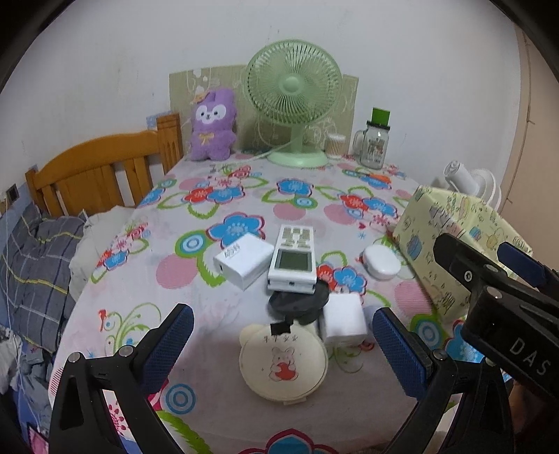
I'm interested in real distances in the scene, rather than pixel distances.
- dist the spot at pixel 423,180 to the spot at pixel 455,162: 7 in
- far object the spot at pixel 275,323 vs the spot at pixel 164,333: the spot at pixel 275,323
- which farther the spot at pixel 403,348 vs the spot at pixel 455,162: the spot at pixel 455,162
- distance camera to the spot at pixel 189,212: 13 in
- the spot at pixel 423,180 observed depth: 30 in
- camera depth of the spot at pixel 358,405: 5 in
